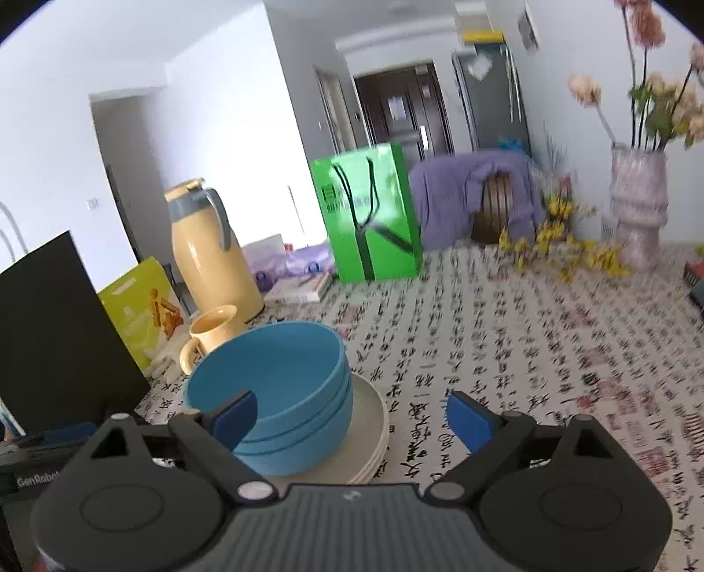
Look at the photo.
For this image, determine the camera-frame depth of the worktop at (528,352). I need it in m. 0.379 m.
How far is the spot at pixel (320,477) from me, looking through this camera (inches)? 11.1 in.
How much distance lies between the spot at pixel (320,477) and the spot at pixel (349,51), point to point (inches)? 202.1 in.
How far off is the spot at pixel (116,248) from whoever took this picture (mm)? 2238 mm.
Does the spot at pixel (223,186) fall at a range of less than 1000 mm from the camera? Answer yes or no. No.
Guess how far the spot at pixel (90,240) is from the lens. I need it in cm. 197.1 cm.
